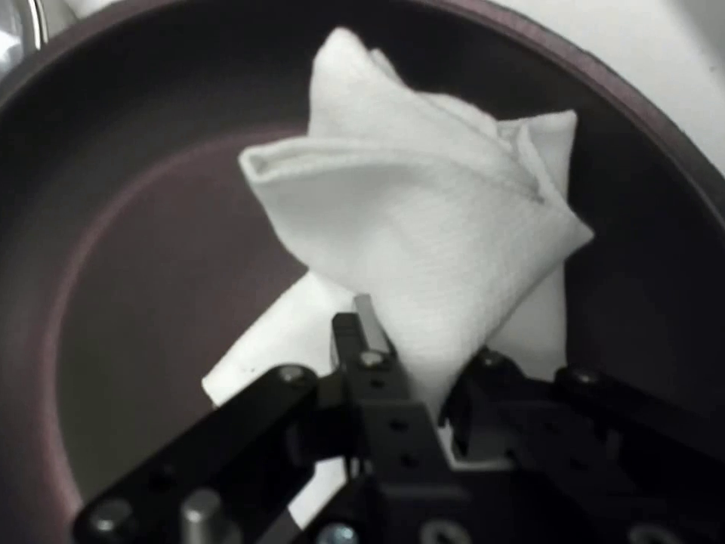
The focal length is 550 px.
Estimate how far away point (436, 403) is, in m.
0.13
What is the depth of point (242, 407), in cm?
11.0
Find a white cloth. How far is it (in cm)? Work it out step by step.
Location: (414, 197)
Endpoints: (267, 214), (560, 262)
Size in the image = sqrt((560 - 267)^2 + (262 - 214)^2) = 297 px
Actual size: about 7.8 cm
Depth = focal length * actual size / size in the image = 550 * 7.8 / 297 = 14.4 cm
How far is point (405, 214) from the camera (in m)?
0.14
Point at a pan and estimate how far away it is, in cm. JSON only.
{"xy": [96, 263], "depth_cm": 25.5}
